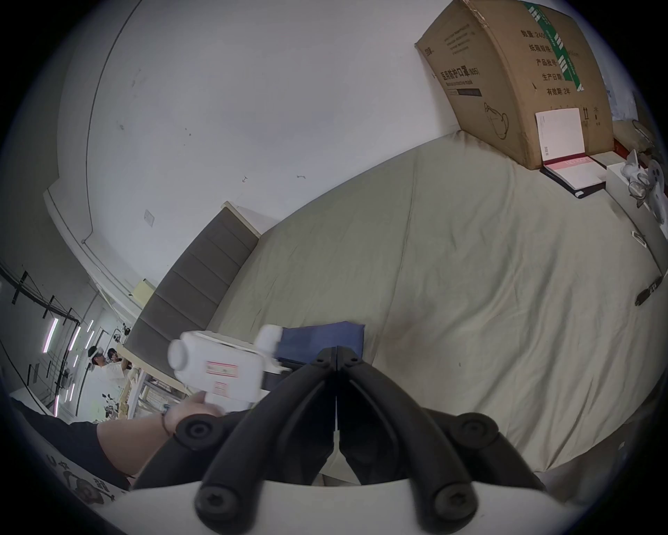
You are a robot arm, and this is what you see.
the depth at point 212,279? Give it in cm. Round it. ~104 cm
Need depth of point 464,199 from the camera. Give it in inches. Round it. ~16 in
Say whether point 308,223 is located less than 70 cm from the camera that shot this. no
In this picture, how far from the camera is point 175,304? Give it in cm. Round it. ~81 cm
